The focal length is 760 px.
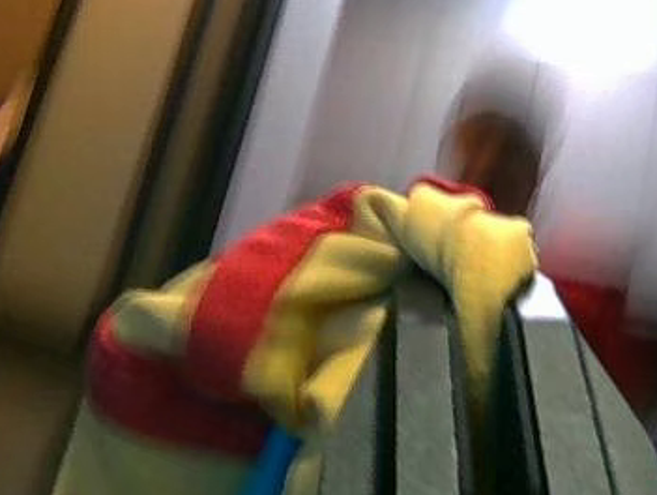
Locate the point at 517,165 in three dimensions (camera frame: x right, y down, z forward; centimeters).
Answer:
(26.9, -11.6, 105.5)

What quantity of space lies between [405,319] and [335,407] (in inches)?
0.80

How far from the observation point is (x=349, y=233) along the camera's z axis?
11.0 centimetres

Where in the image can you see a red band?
(225, 291)

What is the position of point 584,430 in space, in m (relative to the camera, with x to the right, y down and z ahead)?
(0.025, 0.018, 0.074)

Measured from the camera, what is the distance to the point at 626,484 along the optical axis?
0.230 ft

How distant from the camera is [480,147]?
3.486 feet

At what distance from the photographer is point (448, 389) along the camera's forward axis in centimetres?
7.6

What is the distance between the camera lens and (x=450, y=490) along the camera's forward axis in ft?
0.225

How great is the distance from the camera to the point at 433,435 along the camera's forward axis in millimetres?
72

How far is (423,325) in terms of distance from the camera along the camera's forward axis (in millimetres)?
86

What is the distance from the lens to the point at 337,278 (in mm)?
106
